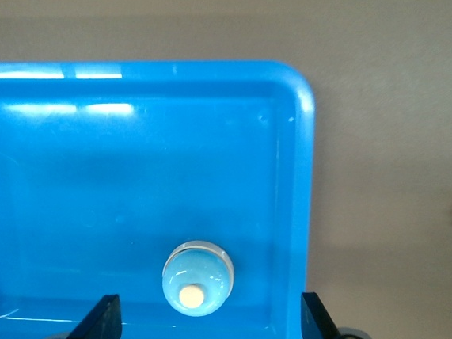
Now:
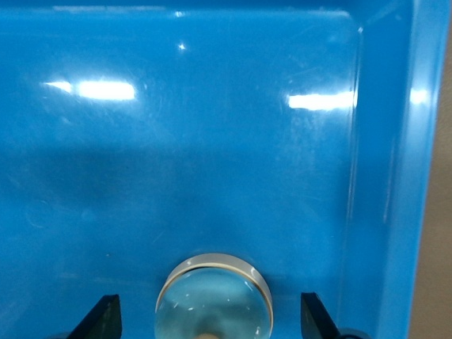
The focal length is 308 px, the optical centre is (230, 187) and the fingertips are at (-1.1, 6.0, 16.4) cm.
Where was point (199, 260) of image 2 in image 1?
[190, 244]
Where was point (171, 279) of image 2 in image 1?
[173, 256]
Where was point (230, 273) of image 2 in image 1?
[208, 252]
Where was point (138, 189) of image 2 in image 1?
[151, 188]
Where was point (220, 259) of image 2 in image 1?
[202, 243]
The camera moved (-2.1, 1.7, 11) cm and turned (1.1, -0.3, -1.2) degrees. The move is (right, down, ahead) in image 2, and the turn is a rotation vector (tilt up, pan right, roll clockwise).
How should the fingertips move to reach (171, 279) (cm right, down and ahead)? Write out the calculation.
Match in image 1: (173, 256)
Lens distortion: small, but the point shifts too little to triangulate reliably
Depth ≈ 16.1 cm
Right of the camera = (x - centre x) · depth / focal length = (171 - 230) · 16.1 / 308 = -3.1 cm
Down from the camera = (y - centre y) · depth / focal length = (279 - 187) · 16.1 / 308 = 4.8 cm
Offset = (right, down, depth) - fingertips = (-3.1, 4.8, 16.1) - (-1.1, 6.0, 16.4) = (-2.0, -1.2, -0.3) cm
Would closing now pinch that exact spot? maybe
